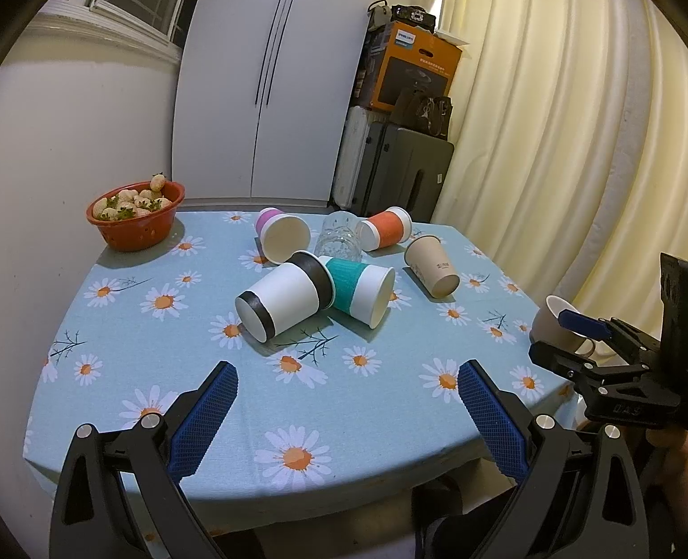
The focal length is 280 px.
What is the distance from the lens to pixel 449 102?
113.5 centimetres

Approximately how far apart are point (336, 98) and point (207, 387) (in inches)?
66.46

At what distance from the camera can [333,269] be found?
0.322 m

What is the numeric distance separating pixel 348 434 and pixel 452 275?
0.899ft

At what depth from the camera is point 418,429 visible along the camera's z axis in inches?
8.91

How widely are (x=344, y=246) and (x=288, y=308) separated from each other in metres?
0.150

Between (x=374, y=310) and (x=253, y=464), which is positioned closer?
(x=253, y=464)

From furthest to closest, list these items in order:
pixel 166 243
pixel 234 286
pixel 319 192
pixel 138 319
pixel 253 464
pixel 319 192
pixel 166 243
pixel 234 286
pixel 138 319
pixel 253 464

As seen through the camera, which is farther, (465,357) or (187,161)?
(187,161)

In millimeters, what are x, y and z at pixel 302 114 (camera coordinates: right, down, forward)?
(-240, -949, 1377)

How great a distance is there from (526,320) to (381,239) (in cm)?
30.4

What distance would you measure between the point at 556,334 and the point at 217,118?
168.3 centimetres

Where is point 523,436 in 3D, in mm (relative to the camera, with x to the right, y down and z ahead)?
(53, 47, 60)

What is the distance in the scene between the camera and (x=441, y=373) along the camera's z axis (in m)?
0.292

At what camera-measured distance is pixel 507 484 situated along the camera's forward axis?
48.7 cm

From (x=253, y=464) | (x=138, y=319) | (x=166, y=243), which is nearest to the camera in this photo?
(x=253, y=464)

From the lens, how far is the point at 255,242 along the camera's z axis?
446 mm

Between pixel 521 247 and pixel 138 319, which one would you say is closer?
pixel 138 319

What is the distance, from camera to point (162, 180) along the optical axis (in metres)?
0.400

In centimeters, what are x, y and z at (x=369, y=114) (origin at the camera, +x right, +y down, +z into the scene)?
(13.2, -89.0, 129.4)

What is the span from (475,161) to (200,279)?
128.3 cm

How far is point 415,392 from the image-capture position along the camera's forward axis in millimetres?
263

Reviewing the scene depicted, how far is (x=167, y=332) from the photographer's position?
25.6 centimetres
